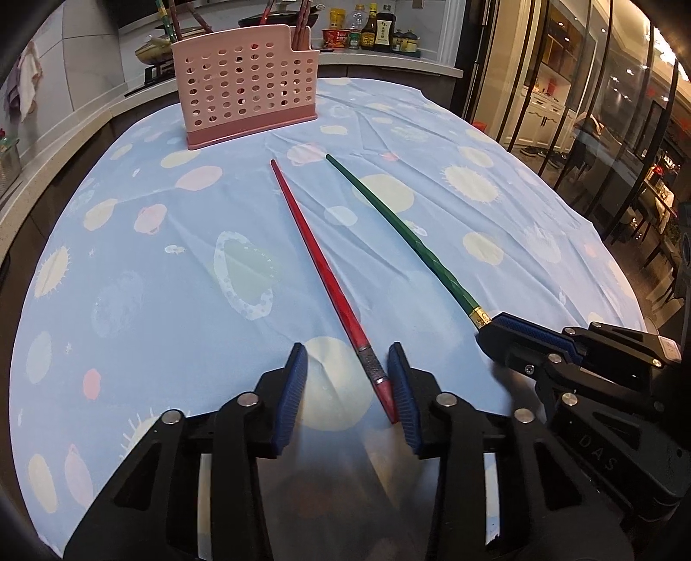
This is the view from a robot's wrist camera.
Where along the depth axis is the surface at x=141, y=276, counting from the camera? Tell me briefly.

The camera is 6 in from the surface at x=141, y=276.

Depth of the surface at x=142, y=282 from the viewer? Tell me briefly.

6 in or so.

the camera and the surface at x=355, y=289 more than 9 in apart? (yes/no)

no

